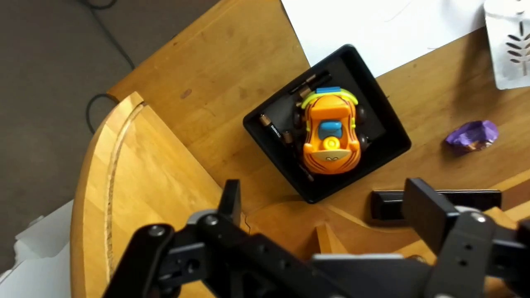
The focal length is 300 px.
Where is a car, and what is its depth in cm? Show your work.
Position in the image: (332, 148)
Endpoints: (332, 87), (335, 173)
Apparent size = √((335 − 332)² + (173 − 87)²) = 86 px
True size ≈ 11.6 cm
Depth = focal length × true size / apparent size = 300 × 11.6 / 86 = 40.5 cm
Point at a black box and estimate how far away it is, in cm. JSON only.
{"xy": [381, 127], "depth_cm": 45.1}
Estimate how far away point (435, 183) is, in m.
0.50
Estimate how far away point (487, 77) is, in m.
0.42
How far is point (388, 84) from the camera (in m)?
0.43
